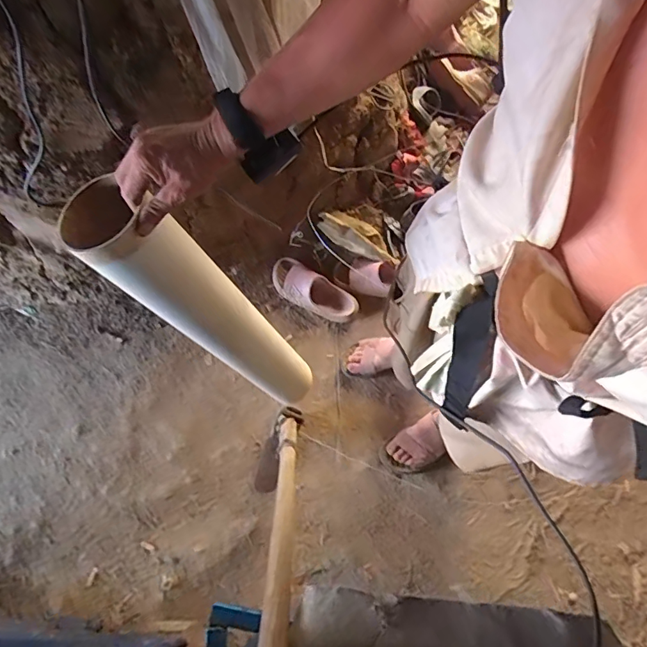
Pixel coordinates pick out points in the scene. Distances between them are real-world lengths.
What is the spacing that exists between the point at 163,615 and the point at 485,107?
191.1 centimetres

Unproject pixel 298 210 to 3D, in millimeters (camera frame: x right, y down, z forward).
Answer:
(-76, -340, 1401)

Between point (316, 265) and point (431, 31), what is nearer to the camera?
point (431, 31)

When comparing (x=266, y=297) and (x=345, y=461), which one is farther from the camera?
(x=266, y=297)

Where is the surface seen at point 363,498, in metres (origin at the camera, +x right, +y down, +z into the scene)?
(0.101, 0.448, 1.256)

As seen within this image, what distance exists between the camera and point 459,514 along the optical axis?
125.4 centimetres

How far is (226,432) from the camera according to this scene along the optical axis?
50.41 inches

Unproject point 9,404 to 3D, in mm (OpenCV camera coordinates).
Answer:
(-837, 213, 1265)

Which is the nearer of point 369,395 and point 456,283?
point 456,283

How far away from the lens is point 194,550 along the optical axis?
121.1 cm

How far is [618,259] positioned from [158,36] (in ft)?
2.659

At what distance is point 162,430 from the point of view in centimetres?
127.4

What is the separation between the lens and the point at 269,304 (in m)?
1.424

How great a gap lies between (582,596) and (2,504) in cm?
143.2

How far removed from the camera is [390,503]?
1.260 meters

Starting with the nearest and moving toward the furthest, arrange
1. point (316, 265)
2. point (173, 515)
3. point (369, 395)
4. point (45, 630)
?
1. point (45, 630)
2. point (173, 515)
3. point (369, 395)
4. point (316, 265)

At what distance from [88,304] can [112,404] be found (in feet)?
0.955

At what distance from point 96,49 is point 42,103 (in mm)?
134

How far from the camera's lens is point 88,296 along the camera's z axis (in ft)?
4.286

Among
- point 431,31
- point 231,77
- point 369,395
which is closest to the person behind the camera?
point 431,31

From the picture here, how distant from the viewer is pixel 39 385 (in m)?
1.284

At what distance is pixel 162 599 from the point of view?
1.183 m

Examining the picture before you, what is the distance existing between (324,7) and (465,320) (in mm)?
304
